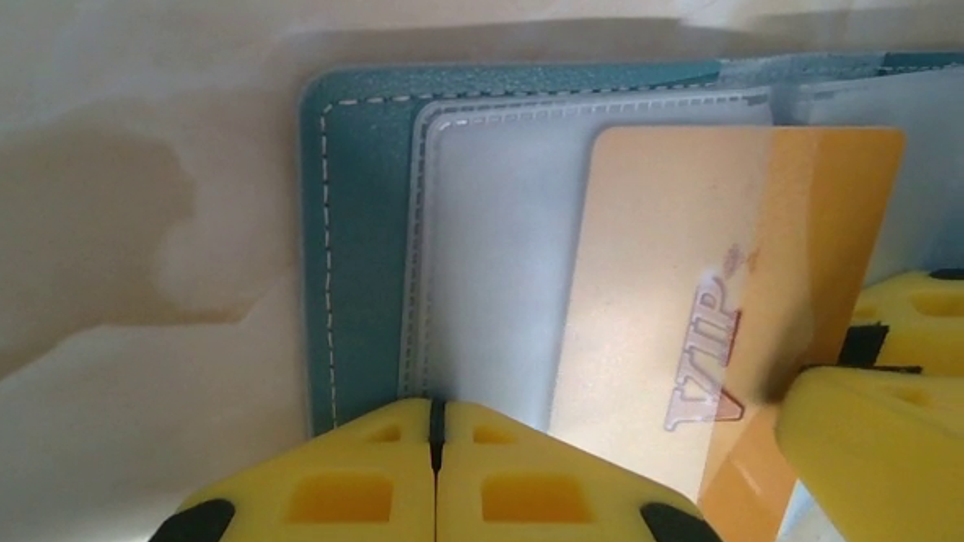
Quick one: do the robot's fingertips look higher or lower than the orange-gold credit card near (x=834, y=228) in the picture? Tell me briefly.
The robot's fingertips are lower in the picture.
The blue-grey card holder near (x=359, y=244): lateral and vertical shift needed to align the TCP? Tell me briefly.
1.0 cm to the left and 3.1 cm up.
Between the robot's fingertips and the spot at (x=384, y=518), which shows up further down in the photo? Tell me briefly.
The spot at (x=384, y=518) is further down in the photo.
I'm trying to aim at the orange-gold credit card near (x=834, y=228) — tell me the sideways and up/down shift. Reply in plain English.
6.5 cm to the right and 2.2 cm up in the gripper's frame.
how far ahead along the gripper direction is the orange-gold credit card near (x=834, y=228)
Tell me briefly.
Close to 2.3 cm.
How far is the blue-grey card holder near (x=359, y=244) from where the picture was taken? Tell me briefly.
Somewhere near 8.1 cm.
